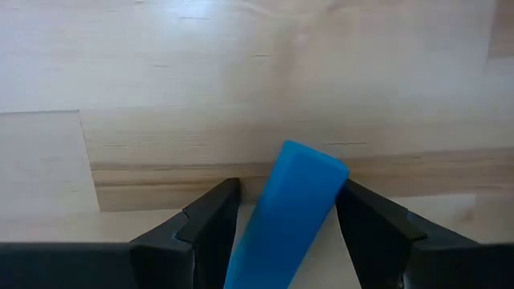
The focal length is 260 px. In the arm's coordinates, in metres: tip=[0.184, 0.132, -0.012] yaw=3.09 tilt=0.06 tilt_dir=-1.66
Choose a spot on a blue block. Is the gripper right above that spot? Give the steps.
Blue block: at (285, 217)
Going straight down, the gripper lands at: (286, 190)
Offset right in the picture ≈ -0.002 m
Offset up in the picture ≈ -0.001 m
Picture right, in the arm's axes = (cos(yaw), sin(yaw)) = (cos(3.09), sin(3.09)) = (-0.999, 0.052)
Picture up, in the arm's axes = (-sin(yaw), cos(yaw)) = (-0.052, -0.999)
Move = offset right * picture right + offset up * picture up = -0.002 * (-0.999, 0.052) + (-0.001) * (-0.052, -0.999) = (0.002, 0.001) m
New position = tip + move = (0.184, 0.132) + (0.002, 0.001) = (0.186, 0.133) m
Distance to move = sqrt(0.002^2 + 0.001^2) = 0.002 m
Lined up (within 0.02 m)? 0.002 < 0.02, so yes
